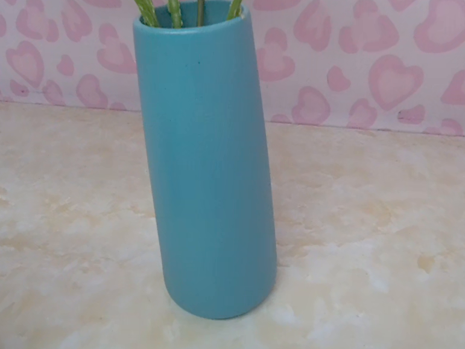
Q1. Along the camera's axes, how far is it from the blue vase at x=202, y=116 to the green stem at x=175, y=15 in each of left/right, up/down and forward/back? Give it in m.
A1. Left by 0.021 meters, up by 0.065 meters, forward by 0.025 meters

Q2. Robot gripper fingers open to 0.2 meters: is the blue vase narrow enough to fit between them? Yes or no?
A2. Yes

